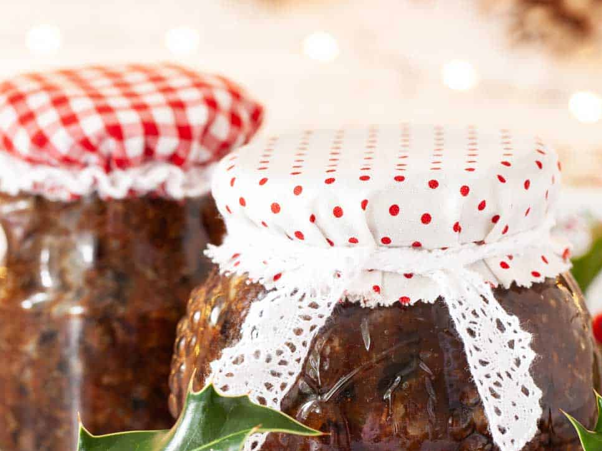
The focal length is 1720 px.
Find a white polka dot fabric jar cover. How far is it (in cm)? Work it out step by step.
Location: (391, 248)
Edges: (212, 248), (567, 257)
Size in pixels = √((567 − 212)² + (257 − 248)²) = 355 px
Actual size ≈ 7.3 cm
Distance from the camera = focal length × actual size ÷ size in pixels = 1720 × 7.3 ÷ 355 = 35.4 cm
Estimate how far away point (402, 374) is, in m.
0.349
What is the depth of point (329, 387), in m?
0.351
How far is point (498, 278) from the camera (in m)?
0.356
